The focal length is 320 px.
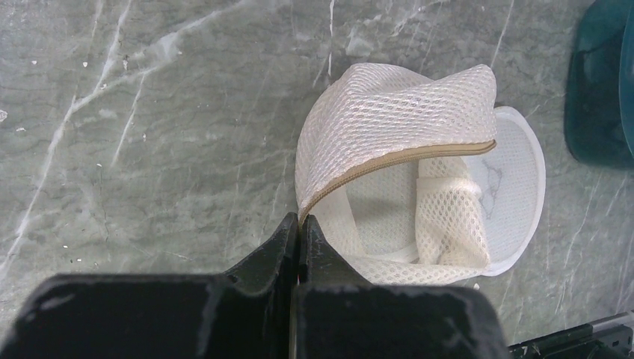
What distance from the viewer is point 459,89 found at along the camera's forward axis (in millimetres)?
155

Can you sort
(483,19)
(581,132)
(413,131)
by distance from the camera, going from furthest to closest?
1. (581,132)
2. (483,19)
3. (413,131)

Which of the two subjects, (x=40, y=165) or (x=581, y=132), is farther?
(x=581, y=132)

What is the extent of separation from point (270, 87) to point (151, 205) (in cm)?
11.1

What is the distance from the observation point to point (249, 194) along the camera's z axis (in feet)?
0.74

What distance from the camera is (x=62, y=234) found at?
0.18 meters

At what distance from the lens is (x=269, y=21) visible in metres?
0.23

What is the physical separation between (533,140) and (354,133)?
275 millimetres

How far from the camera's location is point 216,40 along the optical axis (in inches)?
8.30

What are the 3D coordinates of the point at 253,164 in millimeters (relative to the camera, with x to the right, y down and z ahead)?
(-43, -12, 226)

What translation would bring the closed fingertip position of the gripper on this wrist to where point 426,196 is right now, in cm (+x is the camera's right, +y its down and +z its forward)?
(7.5, -0.8, 5.2)

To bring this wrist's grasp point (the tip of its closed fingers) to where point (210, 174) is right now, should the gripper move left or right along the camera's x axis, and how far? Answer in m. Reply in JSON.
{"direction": "left", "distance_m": 0.064}

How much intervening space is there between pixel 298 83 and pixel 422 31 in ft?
0.42

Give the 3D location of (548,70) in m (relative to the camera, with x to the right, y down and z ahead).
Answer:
(0.256, -0.122, 0.352)

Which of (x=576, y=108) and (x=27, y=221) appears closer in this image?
(x=27, y=221)

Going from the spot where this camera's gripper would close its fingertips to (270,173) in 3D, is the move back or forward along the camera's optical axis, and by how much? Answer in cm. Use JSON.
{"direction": "forward", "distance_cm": 8.2}

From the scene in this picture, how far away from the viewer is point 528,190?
1.076 feet

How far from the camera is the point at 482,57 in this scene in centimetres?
31.0

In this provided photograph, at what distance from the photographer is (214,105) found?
0.21m

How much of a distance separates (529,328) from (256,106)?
386 millimetres

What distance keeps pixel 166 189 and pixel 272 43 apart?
123mm

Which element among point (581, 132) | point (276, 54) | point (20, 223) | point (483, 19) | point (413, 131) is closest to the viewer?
point (413, 131)

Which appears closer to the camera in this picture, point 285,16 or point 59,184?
point 59,184

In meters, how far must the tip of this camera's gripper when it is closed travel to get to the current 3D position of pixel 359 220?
0.09

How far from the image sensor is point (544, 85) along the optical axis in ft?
1.15

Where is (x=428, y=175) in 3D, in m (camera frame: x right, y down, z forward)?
(0.070, -0.004, 0.201)

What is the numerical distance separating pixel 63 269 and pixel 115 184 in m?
0.06
